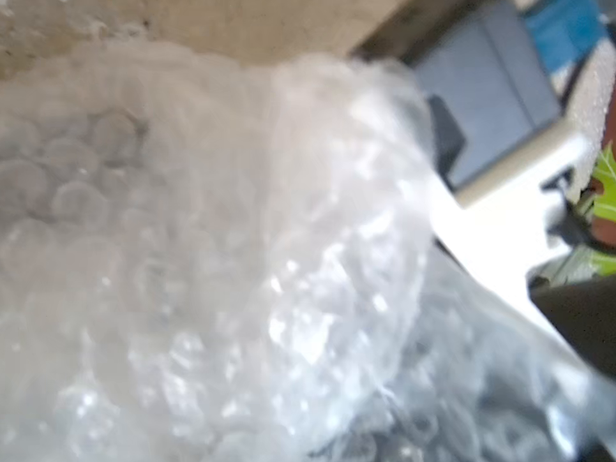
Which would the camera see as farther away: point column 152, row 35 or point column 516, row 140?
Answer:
point column 152, row 35
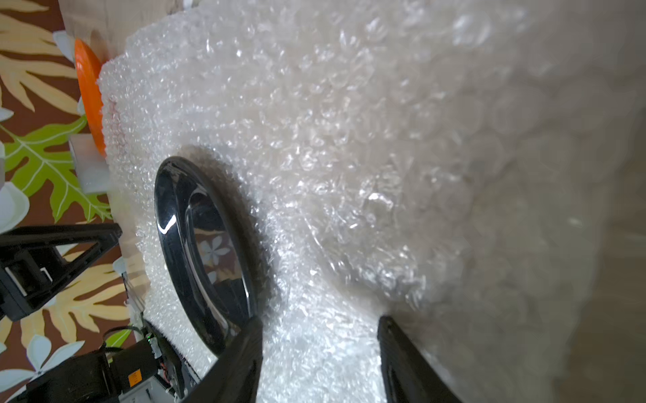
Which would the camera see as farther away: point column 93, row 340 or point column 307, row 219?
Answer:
point column 93, row 340
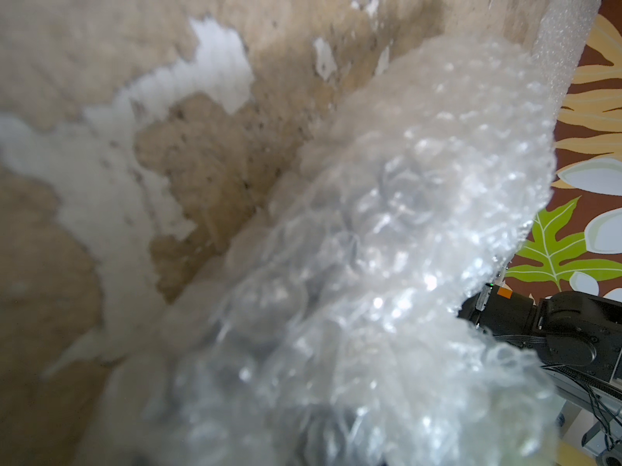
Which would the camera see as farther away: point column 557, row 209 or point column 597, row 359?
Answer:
point column 557, row 209
